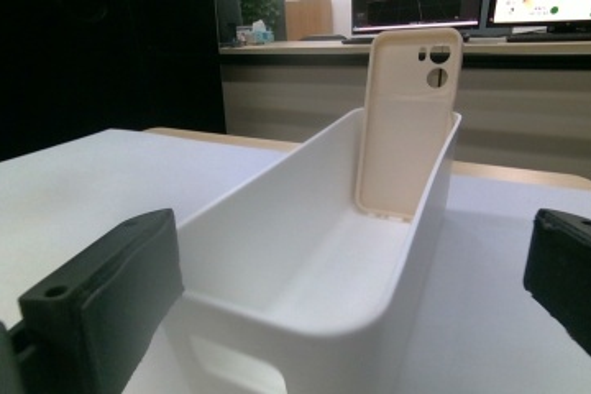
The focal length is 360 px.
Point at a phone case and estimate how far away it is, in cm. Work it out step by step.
Position in the image: (407, 123)
Endpoints: (398, 217), (419, 31)
Size in the image = √((419 - 398)² + (217 - 31)²) = 187 px
Physical size ≈ 16.8 cm
Depth = focal length · physical size / size in the image = 360 · 16.8 / 187 = 32.3 cm
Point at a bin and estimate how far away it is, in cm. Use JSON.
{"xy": [243, 215], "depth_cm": 19.6}
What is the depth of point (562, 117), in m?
1.290
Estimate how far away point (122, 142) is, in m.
0.607
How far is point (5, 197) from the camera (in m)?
0.426
